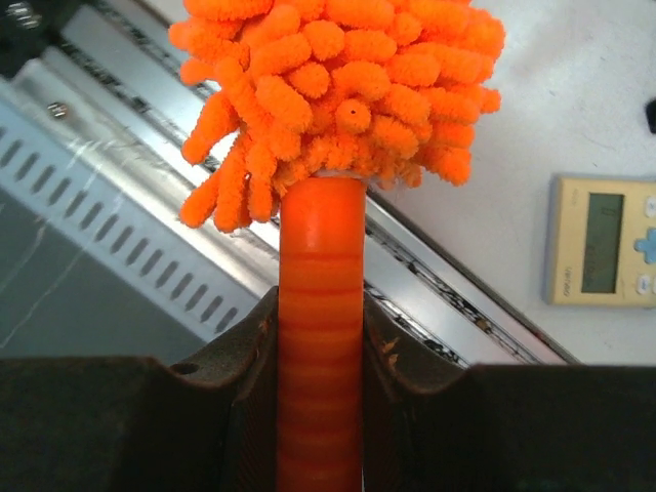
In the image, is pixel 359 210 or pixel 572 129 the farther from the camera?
pixel 572 129

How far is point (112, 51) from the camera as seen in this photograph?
0.228 m

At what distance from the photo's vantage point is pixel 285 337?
4.46 inches

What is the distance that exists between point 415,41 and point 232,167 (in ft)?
0.192

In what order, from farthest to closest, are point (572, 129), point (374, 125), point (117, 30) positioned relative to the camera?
point (572, 129)
point (117, 30)
point (374, 125)

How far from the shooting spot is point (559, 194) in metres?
0.239

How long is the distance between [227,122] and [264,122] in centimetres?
1.2

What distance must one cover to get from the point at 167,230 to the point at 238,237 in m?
0.041

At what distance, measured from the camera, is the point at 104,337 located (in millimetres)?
237

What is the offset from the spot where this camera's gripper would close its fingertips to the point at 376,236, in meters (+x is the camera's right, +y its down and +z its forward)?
(0.032, -0.026, 0.095)

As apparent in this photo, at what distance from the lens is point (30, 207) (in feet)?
0.752

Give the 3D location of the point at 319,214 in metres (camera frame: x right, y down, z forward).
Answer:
(-0.002, -0.010, 0.110)

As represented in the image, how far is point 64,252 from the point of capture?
23.2 cm

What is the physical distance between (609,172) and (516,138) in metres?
0.064

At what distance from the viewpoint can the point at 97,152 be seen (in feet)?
0.749

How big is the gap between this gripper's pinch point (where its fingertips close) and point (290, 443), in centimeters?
5.3

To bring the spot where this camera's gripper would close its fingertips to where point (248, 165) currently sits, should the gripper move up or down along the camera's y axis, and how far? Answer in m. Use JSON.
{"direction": "up", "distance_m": 0.039}

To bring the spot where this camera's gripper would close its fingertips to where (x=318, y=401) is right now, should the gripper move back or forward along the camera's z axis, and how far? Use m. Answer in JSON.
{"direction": "back", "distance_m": 0.040}

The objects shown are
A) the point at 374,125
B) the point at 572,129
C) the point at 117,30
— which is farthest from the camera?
the point at 572,129

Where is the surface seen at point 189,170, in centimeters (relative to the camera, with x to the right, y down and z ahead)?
(-7.9, -4.6, 23.3)

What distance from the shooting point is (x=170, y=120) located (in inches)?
9.15

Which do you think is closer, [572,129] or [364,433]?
[364,433]

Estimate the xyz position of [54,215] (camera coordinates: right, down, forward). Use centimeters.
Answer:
(-15.6, -2.0, 23.0)

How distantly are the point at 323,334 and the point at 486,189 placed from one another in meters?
0.179

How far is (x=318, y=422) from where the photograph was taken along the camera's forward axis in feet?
0.358

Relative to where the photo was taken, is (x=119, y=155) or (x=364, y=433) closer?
(x=364, y=433)

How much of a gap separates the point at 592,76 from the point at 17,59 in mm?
333
